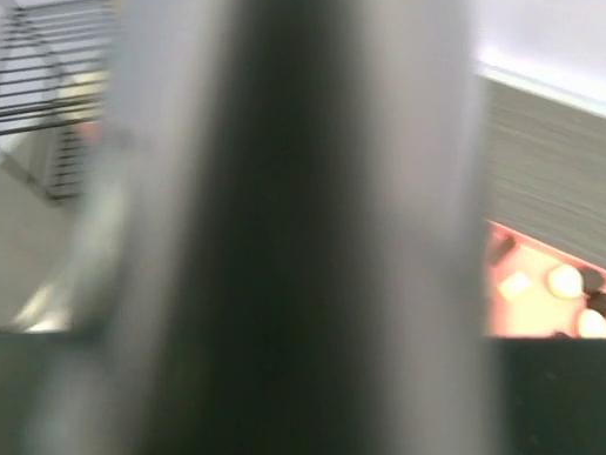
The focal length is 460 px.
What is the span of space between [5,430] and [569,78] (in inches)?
27.90

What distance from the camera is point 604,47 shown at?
20.89 inches

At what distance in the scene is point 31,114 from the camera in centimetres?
64.8

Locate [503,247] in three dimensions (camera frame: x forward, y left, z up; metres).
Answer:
(0.492, -0.220, -0.022)

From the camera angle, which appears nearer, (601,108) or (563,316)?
(563,316)

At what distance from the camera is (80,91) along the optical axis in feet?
1.764

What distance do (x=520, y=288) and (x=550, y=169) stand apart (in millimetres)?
171

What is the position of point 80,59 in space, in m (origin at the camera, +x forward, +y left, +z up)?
(0.695, 0.333, 0.252)

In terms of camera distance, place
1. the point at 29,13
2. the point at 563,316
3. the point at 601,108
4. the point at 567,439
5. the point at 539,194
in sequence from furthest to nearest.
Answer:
1. the point at 29,13
2. the point at 601,108
3. the point at 539,194
4. the point at 563,316
5. the point at 567,439

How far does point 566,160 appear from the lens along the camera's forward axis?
21.57 inches

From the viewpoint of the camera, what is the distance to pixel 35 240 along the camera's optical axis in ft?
1.891

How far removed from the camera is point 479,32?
606 mm

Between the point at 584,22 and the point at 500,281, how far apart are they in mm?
329

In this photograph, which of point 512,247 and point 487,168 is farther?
point 487,168

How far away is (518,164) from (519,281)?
6.35 inches

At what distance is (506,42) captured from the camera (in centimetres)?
59.8

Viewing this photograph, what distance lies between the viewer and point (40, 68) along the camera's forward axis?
2.253 feet

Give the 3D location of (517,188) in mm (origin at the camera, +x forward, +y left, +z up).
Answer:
(538, -259, 47)

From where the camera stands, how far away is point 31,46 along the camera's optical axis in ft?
2.213

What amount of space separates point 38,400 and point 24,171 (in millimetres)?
695

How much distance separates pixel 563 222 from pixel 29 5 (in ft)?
2.492

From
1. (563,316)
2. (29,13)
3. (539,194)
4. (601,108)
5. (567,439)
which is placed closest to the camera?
(567,439)
